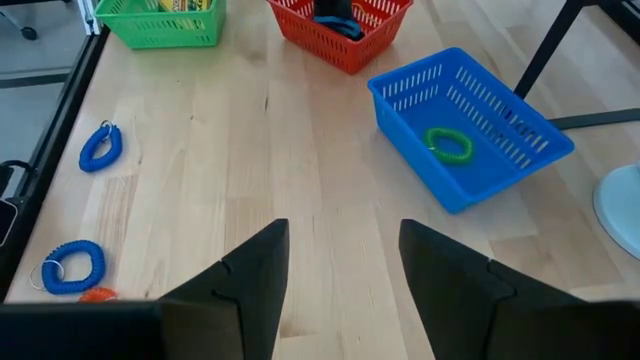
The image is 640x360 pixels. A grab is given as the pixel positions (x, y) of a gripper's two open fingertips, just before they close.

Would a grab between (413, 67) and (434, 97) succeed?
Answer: Yes

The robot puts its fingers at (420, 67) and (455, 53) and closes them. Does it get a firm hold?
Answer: No

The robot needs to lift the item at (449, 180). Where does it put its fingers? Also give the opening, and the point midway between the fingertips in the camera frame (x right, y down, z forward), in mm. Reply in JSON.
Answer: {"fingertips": [[396, 182], [439, 155]], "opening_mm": 52, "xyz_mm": [92, -8, 298]}

